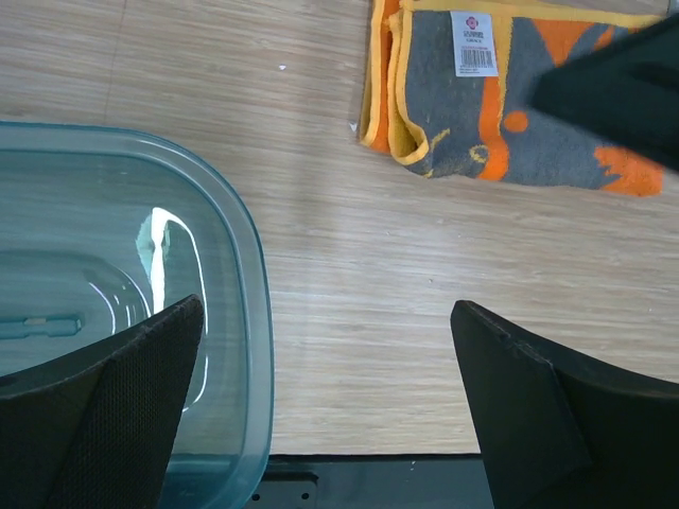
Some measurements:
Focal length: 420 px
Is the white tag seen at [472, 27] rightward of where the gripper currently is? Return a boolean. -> True
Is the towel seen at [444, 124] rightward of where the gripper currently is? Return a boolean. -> True
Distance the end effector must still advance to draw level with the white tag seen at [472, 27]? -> Approx. 22.2 cm
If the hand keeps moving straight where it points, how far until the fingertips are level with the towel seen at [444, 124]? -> Approx. 18.1 cm
